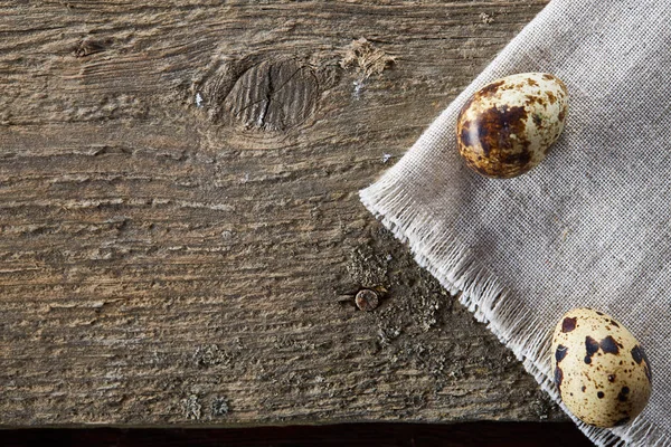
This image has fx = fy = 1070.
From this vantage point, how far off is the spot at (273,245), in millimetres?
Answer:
about 307mm
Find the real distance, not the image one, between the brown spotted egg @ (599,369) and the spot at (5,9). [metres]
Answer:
about 0.196m
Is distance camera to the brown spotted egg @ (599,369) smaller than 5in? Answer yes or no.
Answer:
no
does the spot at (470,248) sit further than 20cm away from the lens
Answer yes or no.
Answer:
yes
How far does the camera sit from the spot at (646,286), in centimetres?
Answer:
about 29.5cm
